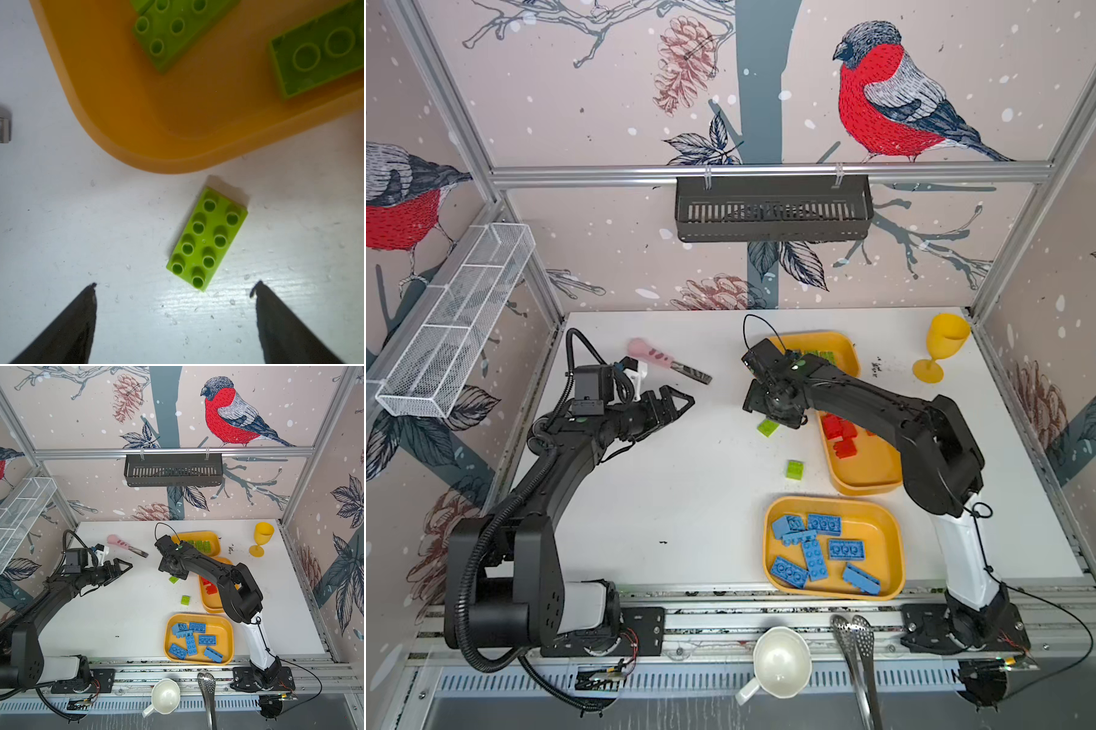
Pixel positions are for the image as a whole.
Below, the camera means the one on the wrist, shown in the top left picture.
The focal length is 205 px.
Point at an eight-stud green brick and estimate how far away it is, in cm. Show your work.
Pixel: (207, 239)
Endpoints: (182, 279), (228, 196)
Span in the image = sqrt((228 - 182)^2 + (279 - 196)^2) = 95 px
Actual span: about 6.6 cm
Distance = focal length * actual span / span in the image = 205 * 6.6 / 95 = 14.2 cm
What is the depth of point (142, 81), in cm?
14.1
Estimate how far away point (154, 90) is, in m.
0.141
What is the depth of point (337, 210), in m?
0.126
